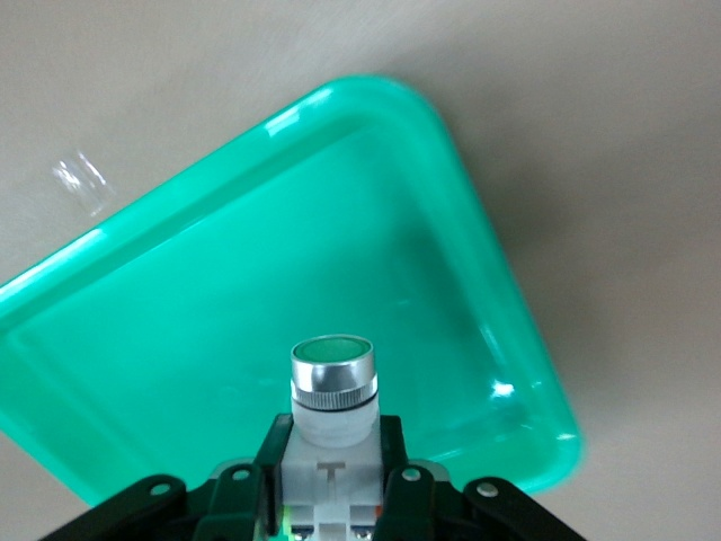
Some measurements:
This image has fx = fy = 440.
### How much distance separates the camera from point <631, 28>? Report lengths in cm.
18.2cm

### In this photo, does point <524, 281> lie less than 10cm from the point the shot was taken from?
no

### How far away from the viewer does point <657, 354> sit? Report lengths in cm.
25.8cm

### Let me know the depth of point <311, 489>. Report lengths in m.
0.125m

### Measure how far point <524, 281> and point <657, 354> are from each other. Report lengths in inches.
3.8in

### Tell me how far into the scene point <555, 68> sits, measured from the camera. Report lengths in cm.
19.1cm

